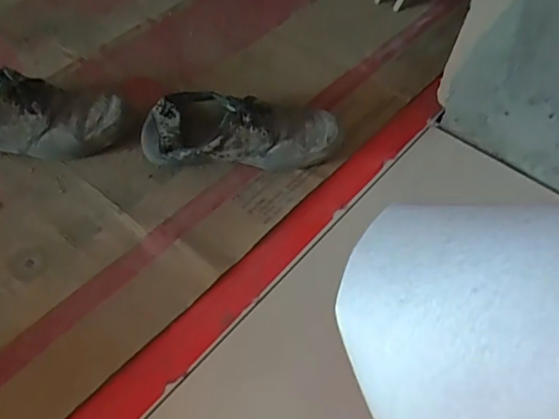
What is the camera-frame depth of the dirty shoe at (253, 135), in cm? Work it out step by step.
Opposite edges: (142, 126), (341, 135)
True size across the line of sight ≈ 26.7 cm
Apparent size = √((341 − 142)² + (135 − 126)²) = 199 px
Focal length ≈ 530 px
Distance = focal length × true size ÷ apparent size = 530 × 26.7 ÷ 199 = 71.1 cm
